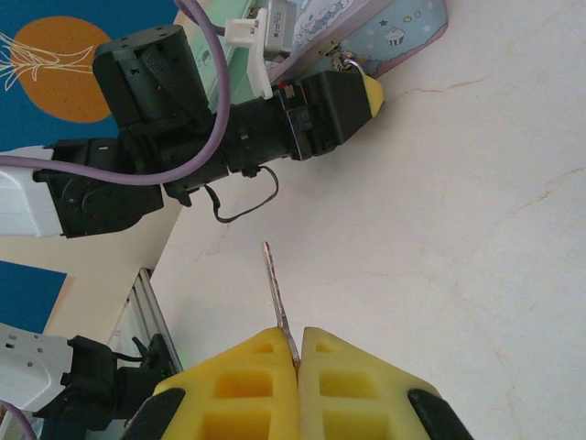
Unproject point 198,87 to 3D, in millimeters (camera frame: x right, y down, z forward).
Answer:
(-69, -98, 266)

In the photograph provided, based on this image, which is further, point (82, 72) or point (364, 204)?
point (82, 72)

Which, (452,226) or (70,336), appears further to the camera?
(70,336)

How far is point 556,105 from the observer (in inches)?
8.82

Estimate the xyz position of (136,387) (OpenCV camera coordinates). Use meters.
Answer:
(-0.195, 0.211, 0.450)

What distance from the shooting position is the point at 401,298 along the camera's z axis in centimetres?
26.6

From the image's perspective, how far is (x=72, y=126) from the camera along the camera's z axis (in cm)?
61.1

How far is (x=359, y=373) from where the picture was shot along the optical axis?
0.235 feet

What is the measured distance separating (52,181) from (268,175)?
0.855 feet

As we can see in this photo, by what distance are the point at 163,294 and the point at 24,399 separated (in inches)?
10.41

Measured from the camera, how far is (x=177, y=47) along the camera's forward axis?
0.802 feet

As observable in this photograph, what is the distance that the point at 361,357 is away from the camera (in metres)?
0.075

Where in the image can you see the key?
[275,284]

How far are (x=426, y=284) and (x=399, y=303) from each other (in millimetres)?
25

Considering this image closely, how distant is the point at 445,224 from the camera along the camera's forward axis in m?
0.258

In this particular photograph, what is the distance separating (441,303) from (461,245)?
4.2cm

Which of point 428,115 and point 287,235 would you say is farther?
point 287,235

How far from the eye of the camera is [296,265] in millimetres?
371
